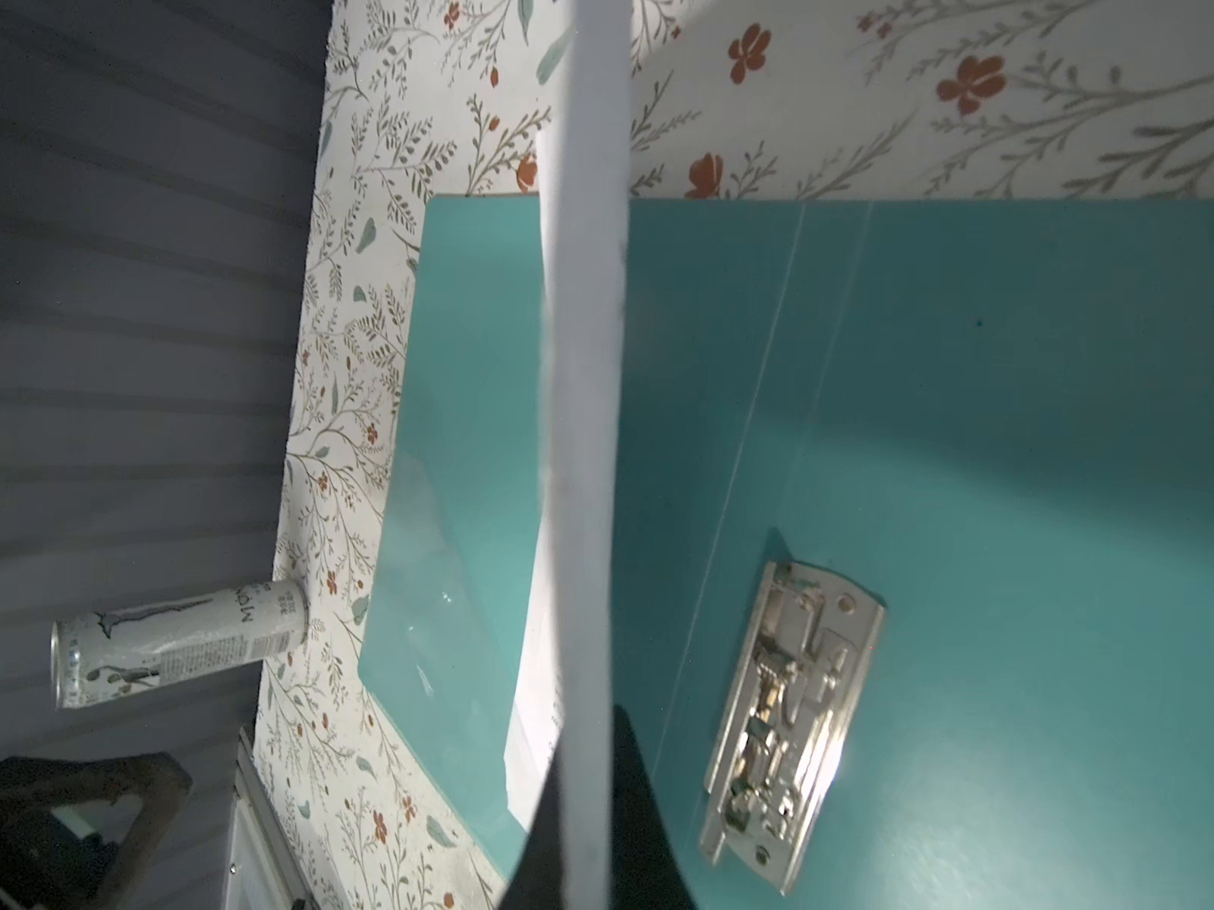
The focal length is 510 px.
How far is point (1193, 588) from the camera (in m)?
0.110
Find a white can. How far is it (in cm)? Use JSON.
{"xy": [172, 642], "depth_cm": 36.0}
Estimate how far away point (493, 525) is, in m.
0.270
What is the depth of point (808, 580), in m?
0.163
